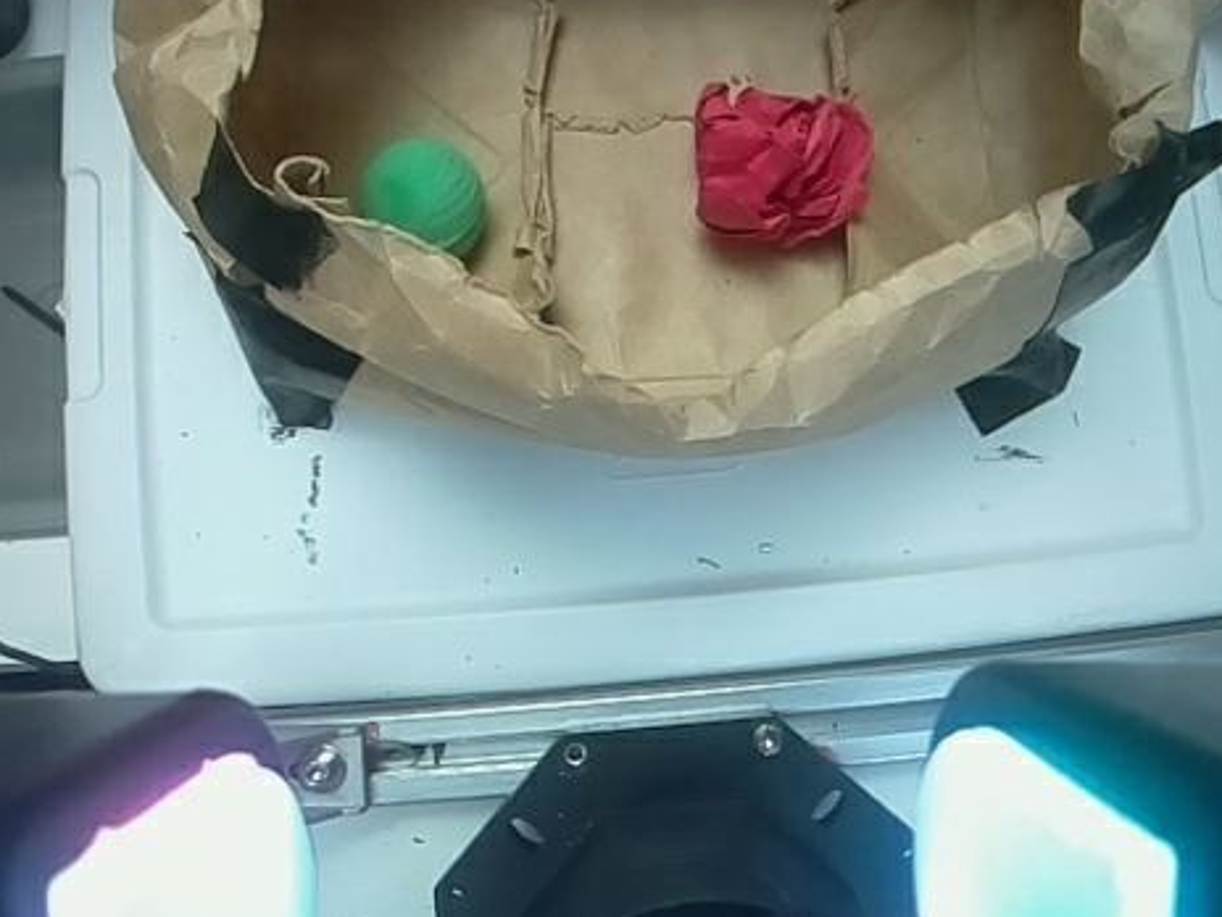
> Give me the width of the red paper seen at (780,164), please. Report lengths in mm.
58 millimetres
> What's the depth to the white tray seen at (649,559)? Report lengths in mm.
287 millimetres
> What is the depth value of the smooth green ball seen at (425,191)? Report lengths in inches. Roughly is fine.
11 inches
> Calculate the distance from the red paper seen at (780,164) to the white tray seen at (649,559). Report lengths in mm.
132 millimetres
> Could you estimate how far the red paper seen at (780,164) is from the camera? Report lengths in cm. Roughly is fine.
27 centimetres
